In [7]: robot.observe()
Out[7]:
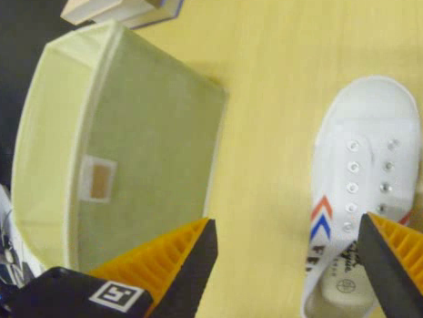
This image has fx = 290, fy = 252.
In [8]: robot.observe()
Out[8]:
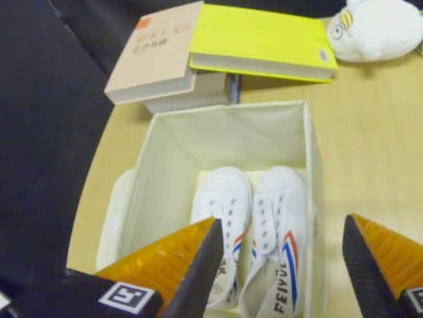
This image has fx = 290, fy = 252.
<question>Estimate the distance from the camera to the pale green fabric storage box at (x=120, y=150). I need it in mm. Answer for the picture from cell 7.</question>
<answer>247 mm.</answer>
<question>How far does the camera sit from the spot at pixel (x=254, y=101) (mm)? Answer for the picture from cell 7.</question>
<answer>313 mm.</answer>
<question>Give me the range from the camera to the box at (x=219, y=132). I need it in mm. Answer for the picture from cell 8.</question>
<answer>363 mm.</answer>
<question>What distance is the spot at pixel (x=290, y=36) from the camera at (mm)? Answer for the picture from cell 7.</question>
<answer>295 mm.</answer>
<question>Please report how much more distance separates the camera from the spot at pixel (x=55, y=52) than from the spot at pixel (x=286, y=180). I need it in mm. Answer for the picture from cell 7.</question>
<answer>51 mm.</answer>
